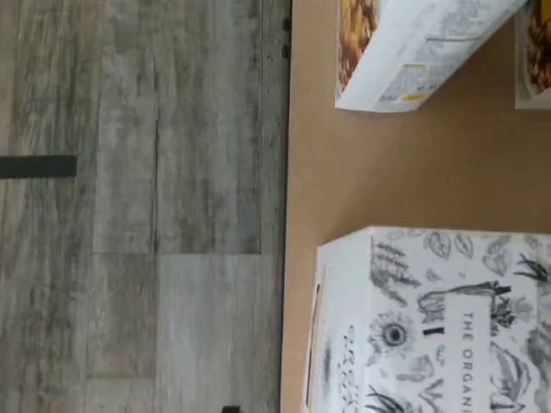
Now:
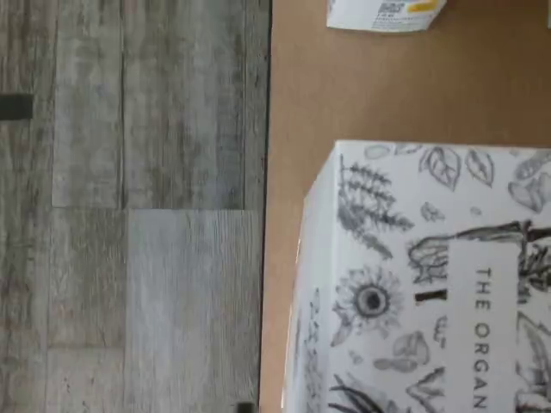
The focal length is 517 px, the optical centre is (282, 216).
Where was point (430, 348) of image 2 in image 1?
[433, 366]
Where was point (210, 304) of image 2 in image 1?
[230, 337]
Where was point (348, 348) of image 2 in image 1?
[378, 367]
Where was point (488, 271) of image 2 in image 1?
[471, 314]
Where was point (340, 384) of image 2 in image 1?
[374, 391]
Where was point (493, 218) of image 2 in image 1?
[473, 280]
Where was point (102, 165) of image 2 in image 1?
[137, 216]
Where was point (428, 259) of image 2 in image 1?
[431, 306]
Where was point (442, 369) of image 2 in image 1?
[441, 380]
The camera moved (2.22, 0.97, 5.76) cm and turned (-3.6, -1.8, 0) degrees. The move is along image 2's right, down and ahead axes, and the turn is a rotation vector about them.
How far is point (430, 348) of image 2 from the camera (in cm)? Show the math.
Match in image 1: (433, 366)
Lens distortion: small
With the camera's turn undone = (433, 366) rotated by (3.6, 1.8, 0) degrees = (448, 333)
Shift in x = 448 - 430 = 18 px
Pixels from centre = 448 - 282 = 166 px
Depth = (focal length * move right - pixels from centre * move ahead) / shift = (517 * 2.22 - 166 * 5.76) / 18 = (1147.74 - 956.16) / 18 = 191.58 / 18 = 10.6 cm
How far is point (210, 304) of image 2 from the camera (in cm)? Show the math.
Match in image 1: (230, 337)
Lens distortion: small
With the camera's turn undone = (230, 337) rotated by (3.6, 1.8, 0) degrees = (247, 303)
Shift in x = 247 - 210 = 37 px
Pixels from centre = 247 - 282 = -35 px
Depth = (focal length * move right - pixels from centre * move ahead) / shift = (517 * 2.22 - (-35) * 5.76) / 37 = (1147.74 - (-201.6)) / 37 = 1349.34 / 37 = 36.5 cm
